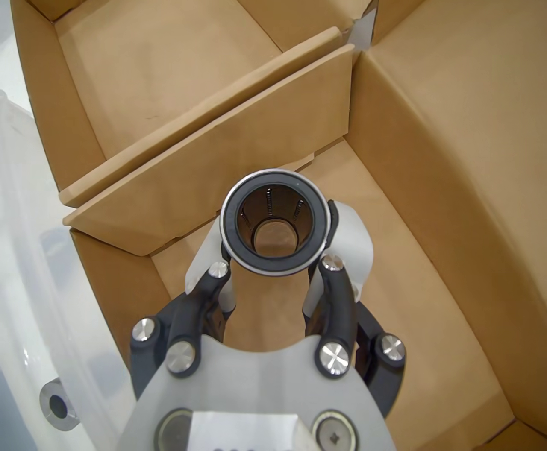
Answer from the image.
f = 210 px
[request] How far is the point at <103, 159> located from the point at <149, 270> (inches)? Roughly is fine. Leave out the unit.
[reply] 5
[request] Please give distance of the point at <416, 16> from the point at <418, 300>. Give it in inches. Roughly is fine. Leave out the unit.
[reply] 7
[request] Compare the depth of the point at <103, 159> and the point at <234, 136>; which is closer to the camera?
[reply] point at <234, 136>
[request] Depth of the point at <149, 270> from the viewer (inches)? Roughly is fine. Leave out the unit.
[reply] 7
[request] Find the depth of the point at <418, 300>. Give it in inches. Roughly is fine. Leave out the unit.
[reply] 6
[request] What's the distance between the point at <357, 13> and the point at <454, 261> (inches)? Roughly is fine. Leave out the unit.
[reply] 6
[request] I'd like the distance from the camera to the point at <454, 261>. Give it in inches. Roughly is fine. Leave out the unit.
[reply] 5
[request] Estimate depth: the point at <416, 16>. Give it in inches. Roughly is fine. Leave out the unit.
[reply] 4
